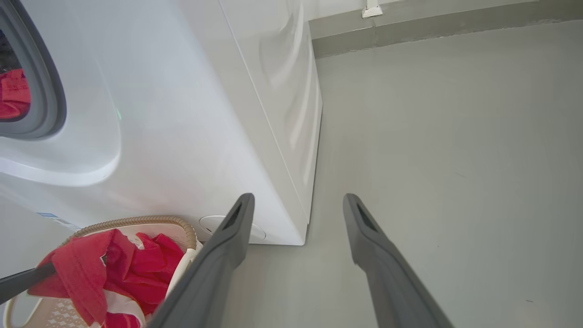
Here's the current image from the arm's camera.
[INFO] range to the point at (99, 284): 10.0 inches
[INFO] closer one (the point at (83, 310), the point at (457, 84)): the point at (83, 310)
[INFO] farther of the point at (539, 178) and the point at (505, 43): the point at (505, 43)
